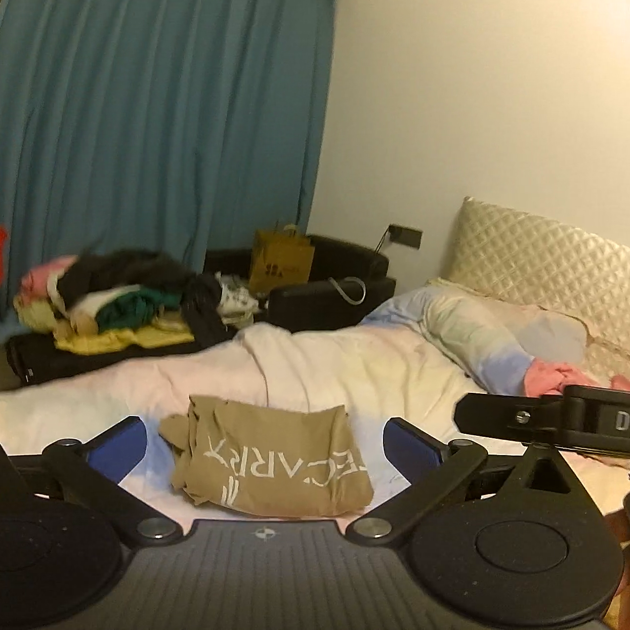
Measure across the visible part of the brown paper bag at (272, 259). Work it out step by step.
Real span ≈ 29.5 cm
Edges: (250, 263), (314, 252)
Span in pixels = √((314 - 250)² + (263 - 252)²) = 65 px
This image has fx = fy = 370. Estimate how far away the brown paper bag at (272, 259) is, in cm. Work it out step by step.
Depth = focal length × real span / span in pixels = 370 × 29.5 / 65 = 167.9 cm
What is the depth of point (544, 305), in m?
1.017
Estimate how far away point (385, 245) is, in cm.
164.0
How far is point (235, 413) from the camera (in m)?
0.507
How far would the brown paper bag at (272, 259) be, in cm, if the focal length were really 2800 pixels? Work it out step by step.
Depth = focal length × real span / span in pixels = 2800 × 29.5 / 65 = 1270.8 cm
